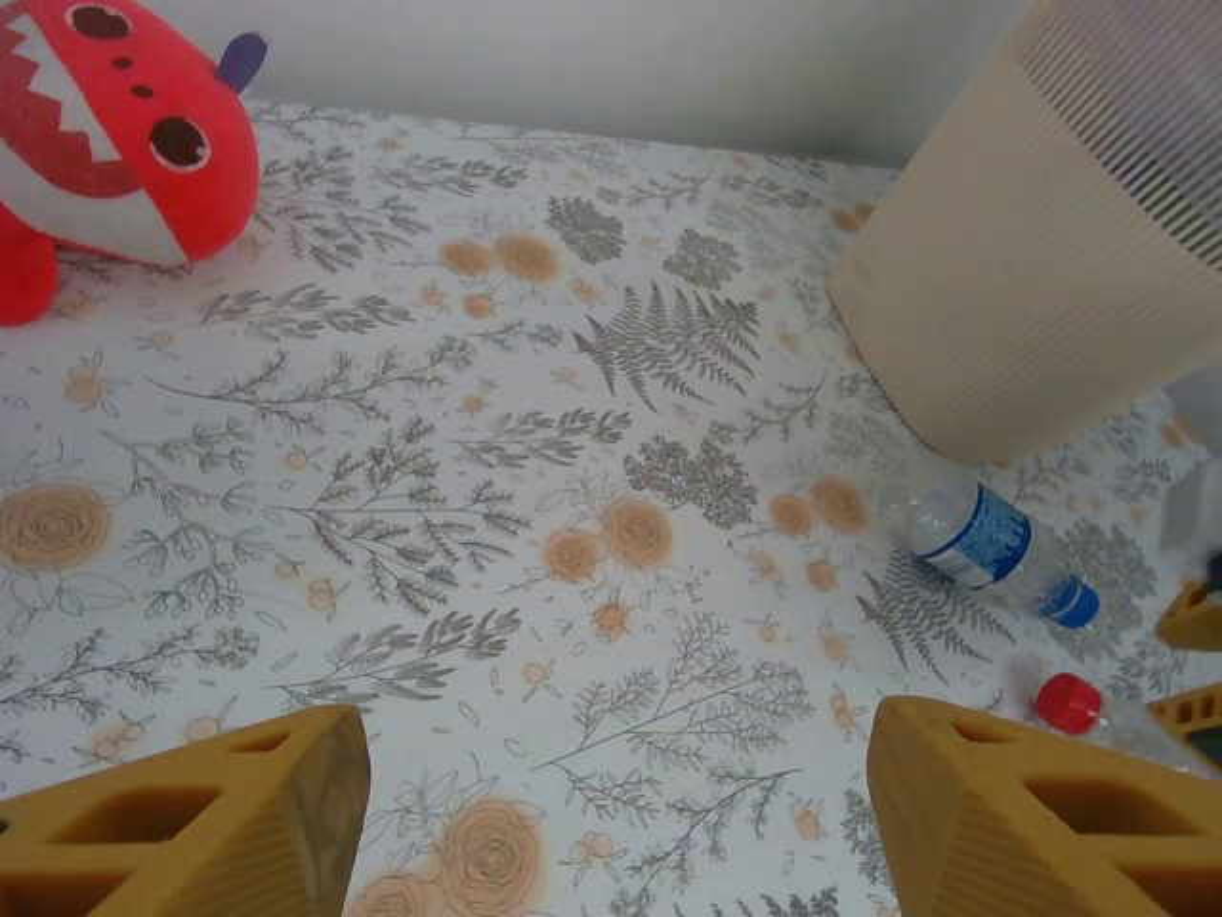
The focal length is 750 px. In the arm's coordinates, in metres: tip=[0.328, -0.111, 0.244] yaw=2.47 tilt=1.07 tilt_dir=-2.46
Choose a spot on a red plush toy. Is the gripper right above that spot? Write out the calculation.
Red plush toy: at (115, 134)
Going straight down, the gripper lands at: (385, 878)
Gap right in the picture ≈ -0.161 m
Gap up in the picture ≈ 0.260 m
Picture right, in the arm's axes = (cos(yaw), sin(yaw)) = (cos(2.47), sin(2.47)) = (-0.783, 0.622)
Picture up, in the arm's axes = (-sin(yaw), cos(yaw)) = (-0.622, -0.783)
Move = gap right × picture right + gap up × picture up = -0.161 × (-0.783, 0.622) + 0.260 × (-0.622, -0.783) = (-0.036, -0.304) m
New position = tip + move = (0.328, -0.111) + (-0.036, -0.304) = (0.292, -0.415) m
Length of the move = √((-0.036)² + (-0.304)²) = 0.306 m
Lined up (within 0.02 m)? 0.306 ≥ 0.02, so no
